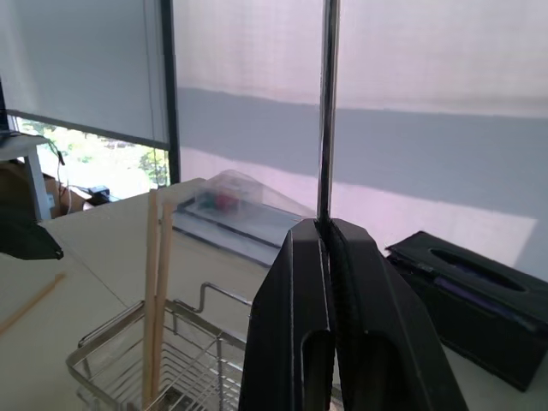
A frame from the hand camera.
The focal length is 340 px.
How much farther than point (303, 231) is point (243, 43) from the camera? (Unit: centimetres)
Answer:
Close to 78.0 centimetres.
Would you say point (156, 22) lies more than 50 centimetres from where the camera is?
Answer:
Yes
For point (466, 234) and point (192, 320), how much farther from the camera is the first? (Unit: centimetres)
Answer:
42.2 centimetres, approximately.
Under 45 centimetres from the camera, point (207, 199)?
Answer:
No
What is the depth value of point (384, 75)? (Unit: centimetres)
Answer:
69.3 centimetres.
